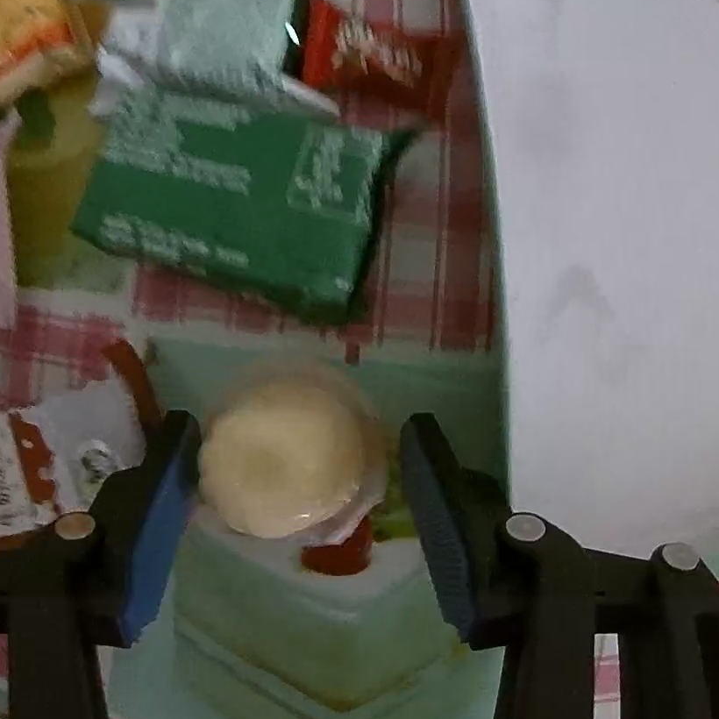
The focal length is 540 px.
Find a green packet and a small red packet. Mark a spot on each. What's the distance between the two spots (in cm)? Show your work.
Green packet: pixel (236, 196), depth ~ 11.8 cm
Small red packet: pixel (348, 53), depth ~ 12.9 cm
Offset in the image plane ~ 4.7 cm
Depth offset = 12.9 - 11.8 = 1.1 cm
Total distance = sqrt(offset in the image plane**2 + depth offset**2) = sqrt(4.7**2 + 1.1**2) = 4.8 cm
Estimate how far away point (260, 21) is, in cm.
12.4
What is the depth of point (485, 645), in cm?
6.3
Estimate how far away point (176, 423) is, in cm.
10.8
